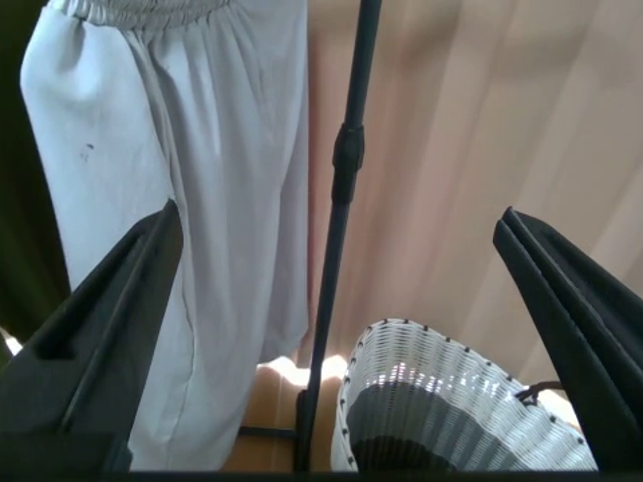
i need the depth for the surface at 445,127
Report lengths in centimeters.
The camera is 79.9 centimeters from the surface at 445,127.

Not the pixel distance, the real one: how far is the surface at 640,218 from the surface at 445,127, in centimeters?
About 40.1 centimeters.

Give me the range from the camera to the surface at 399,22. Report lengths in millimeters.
Approximately 668 millimeters.

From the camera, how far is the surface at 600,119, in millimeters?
Roughly 728 millimeters.

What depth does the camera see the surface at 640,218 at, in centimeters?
Close to 81.9 centimeters.

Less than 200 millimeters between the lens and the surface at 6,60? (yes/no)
no

